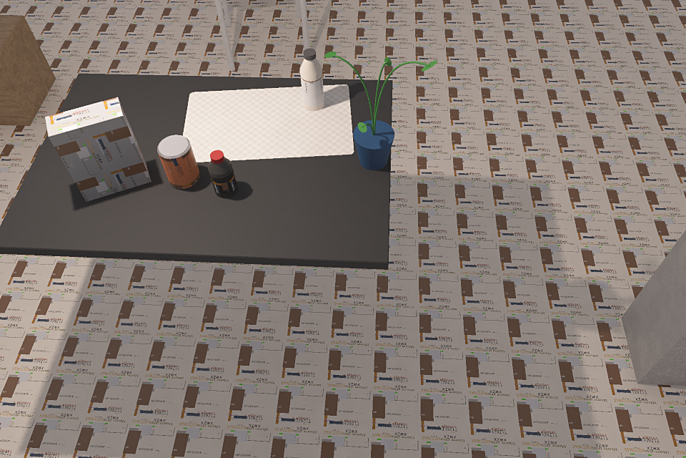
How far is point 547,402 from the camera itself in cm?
189.6

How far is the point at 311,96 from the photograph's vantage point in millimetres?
1497

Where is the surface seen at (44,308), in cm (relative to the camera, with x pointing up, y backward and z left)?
(-28.8, -215.1, 108.7)

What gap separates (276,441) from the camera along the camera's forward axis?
184.3 cm

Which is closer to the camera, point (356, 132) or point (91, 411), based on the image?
point (356, 132)

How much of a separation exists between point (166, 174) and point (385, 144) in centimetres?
51.0

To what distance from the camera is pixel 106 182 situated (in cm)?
135.4

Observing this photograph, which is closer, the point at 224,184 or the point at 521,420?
the point at 224,184

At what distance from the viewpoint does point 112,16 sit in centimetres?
324.4

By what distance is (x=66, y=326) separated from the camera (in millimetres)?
2103

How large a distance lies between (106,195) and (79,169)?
0.337ft

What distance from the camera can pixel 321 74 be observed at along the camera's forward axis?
146.4 centimetres

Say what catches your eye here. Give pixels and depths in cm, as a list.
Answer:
- can [179, 161]: 131.3 cm

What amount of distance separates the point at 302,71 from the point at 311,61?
36 mm

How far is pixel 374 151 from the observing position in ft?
4.396

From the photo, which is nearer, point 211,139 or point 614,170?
point 211,139

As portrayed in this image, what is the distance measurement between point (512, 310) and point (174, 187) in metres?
1.287

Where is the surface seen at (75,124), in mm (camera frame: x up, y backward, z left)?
(217, -1225, 555)
